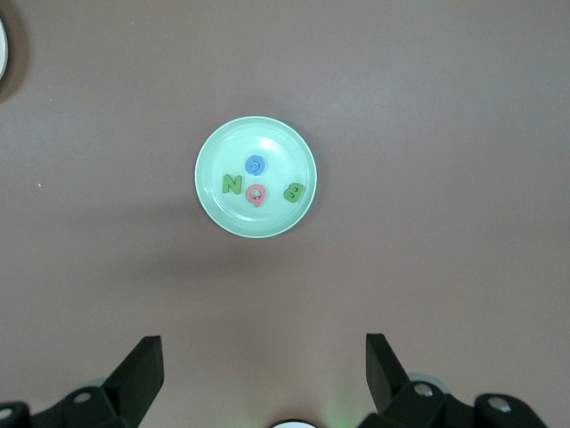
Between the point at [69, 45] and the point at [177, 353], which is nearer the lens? Of the point at [177, 353] and the point at [69, 45], the lower depth value goes to the point at [69, 45].
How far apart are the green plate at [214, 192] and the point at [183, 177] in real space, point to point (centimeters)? Going straight from the green plate at [214, 192] to the point at [183, 177] covers 6.0 centimeters.
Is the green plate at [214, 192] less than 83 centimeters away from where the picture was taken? yes
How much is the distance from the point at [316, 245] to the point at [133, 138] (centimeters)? The point at [316, 245] and the point at [133, 138] sit about 36.0 centimeters from each other.
